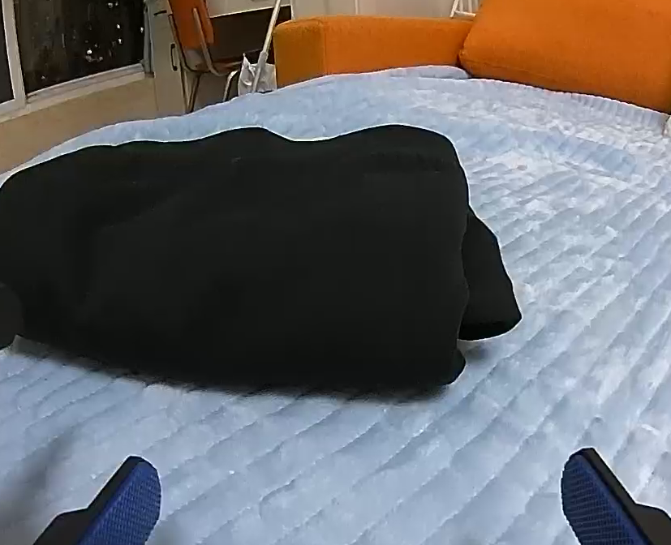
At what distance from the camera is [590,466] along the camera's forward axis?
0.09 metres

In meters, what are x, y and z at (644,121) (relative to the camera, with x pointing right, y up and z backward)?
(0.531, 0.278, -0.727)

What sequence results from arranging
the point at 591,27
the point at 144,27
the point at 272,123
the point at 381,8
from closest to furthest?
the point at 272,123 < the point at 591,27 < the point at 381,8 < the point at 144,27

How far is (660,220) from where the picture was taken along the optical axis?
36.5cm

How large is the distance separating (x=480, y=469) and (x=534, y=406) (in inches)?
1.72

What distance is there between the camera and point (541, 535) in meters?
0.14

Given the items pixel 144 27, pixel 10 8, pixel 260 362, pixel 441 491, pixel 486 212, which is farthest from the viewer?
pixel 144 27

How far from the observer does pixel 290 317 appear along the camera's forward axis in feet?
0.64

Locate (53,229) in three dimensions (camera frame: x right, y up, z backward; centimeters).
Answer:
(-13.7, 2.3, -21.6)

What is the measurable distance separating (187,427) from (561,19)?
102.1 cm

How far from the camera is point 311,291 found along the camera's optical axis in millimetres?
193

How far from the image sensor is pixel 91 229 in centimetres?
21.6

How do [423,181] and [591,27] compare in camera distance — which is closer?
[423,181]

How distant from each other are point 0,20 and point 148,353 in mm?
2428

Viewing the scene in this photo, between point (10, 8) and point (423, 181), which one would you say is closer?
point (423, 181)

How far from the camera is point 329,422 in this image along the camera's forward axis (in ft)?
0.66

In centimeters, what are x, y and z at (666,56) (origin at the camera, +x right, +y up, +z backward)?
(59.6, 41.7, -71.4)

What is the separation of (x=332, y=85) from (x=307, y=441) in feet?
2.28

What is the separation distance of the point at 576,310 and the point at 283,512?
19.4cm

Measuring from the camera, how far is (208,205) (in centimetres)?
22.4

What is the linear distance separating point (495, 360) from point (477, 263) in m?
0.05

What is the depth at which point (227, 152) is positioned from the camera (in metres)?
0.31
